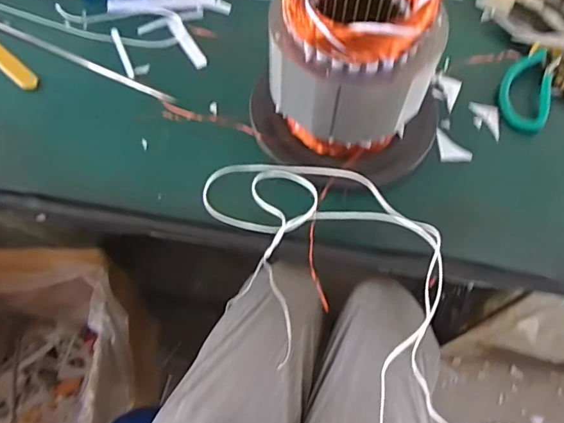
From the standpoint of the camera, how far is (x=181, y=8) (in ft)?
1.993

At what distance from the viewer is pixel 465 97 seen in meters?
0.541

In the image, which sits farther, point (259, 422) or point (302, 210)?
point (259, 422)

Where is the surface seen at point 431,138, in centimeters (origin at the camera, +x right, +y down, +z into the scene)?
(15.7, -7.4, 49.7)

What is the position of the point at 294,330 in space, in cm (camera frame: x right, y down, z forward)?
(1.8, 15.9, 60.7)

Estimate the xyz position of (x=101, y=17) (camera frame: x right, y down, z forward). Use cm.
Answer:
(-22.0, -23.3, 59.9)

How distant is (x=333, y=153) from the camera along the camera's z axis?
0.495 metres

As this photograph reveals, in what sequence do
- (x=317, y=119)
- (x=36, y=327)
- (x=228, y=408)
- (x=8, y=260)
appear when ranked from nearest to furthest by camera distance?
(x=317, y=119) → (x=228, y=408) → (x=8, y=260) → (x=36, y=327)

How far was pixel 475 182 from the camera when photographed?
0.520 metres

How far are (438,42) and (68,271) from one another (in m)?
0.658

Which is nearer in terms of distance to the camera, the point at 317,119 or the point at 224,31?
the point at 317,119

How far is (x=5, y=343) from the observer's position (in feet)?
3.150

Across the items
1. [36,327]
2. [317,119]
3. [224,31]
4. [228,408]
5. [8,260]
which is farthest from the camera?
[36,327]

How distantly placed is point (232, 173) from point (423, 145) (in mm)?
200

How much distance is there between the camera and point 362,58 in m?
0.397

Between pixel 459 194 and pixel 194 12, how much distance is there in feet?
1.274

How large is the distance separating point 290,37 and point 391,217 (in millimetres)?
184

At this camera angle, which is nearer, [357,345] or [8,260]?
[357,345]

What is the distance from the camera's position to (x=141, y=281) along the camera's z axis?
3.892ft

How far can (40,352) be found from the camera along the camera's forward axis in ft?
3.267

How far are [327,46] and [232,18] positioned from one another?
10.21 inches

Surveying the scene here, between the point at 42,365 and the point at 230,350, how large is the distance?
2.092 ft

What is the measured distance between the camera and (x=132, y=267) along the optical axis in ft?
3.918
